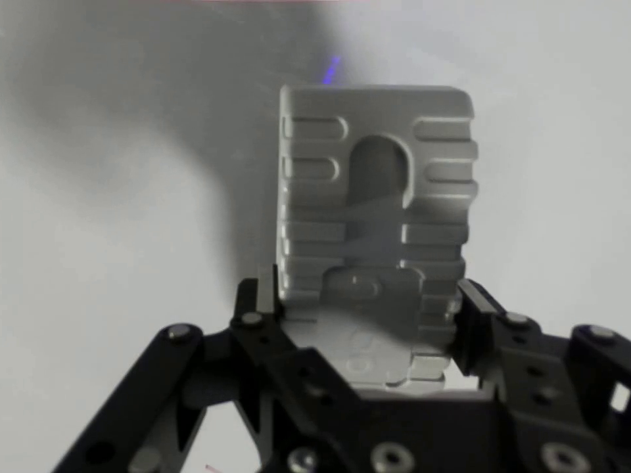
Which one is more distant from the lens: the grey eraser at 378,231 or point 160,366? Of the grey eraser at 378,231 and point 160,366, the more remote from the camera is the grey eraser at 378,231.
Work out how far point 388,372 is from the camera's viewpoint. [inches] Point 388,372 has a depth from the camera of 5.8 in.
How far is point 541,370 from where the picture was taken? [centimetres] From the lens, point 541,370 is about 10.2 cm away.
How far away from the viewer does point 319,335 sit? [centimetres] The z-distance from the camera to point 319,335 is 14.2 cm.
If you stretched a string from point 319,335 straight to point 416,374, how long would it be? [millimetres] Between point 319,335 and point 416,374, the distance is 34 mm.
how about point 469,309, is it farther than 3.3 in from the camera yep
